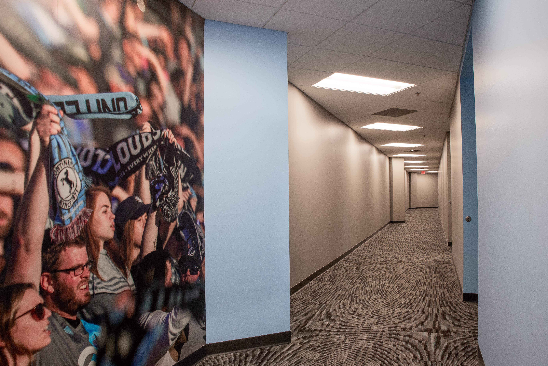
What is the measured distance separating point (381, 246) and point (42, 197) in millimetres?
7055

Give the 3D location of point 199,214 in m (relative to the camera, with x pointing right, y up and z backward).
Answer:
(-0.57, -0.24, -2.49)

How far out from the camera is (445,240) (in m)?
8.14

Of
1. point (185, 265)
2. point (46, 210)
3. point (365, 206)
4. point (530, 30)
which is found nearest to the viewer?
point (530, 30)

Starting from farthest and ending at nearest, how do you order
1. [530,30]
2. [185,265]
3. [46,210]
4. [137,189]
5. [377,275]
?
[377,275] > [185,265] > [137,189] > [46,210] > [530,30]

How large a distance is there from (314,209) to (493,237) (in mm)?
2948

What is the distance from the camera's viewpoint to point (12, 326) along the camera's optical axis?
4.26 ft

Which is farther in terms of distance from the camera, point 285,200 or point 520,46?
point 285,200

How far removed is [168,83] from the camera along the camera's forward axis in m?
2.24

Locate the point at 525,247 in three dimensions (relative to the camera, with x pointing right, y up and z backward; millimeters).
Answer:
(969, -248, -1234)

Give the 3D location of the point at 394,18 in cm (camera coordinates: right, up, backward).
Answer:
(97, 132, -260)

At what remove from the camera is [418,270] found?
202 inches

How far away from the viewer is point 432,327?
9.94 ft

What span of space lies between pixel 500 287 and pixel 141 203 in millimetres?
2057

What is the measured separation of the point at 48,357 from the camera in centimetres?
144

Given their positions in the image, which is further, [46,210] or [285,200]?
[285,200]

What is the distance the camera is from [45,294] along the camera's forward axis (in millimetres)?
1438

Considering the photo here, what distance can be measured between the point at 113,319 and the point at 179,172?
3.29 ft

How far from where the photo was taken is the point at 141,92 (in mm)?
2007

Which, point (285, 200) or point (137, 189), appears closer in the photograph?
point (137, 189)

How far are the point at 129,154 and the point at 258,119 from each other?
116 centimetres

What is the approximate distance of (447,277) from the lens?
185 inches

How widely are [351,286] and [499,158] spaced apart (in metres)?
3.15
